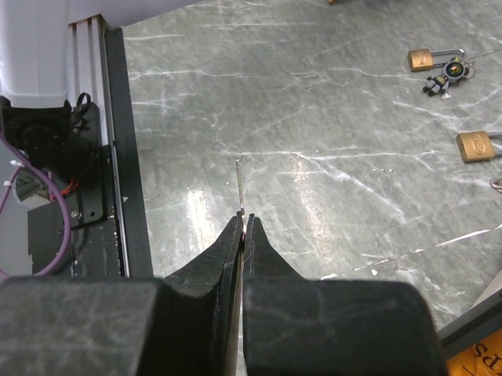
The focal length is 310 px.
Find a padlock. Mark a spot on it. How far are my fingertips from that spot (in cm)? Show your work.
Where the fingertips would meet: pixel (245, 224), depth: about 14.9 cm
Padlock: pixel (474, 144), depth: about 36.8 cm
Ahead = object depth - fingertip depth = 36.8 - 14.9 = 21.9 cm
Right of the fingertips: about 26.8 cm
Down from the fingertips: about -6.9 cm
Total distance = sqrt(ahead^2 + right^2 + down^2) = sqrt(21.9^2 + 26.8^2 + (-6.9)^2) = 35.3 cm
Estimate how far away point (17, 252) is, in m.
0.414
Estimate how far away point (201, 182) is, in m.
0.416
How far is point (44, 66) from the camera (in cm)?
30.3
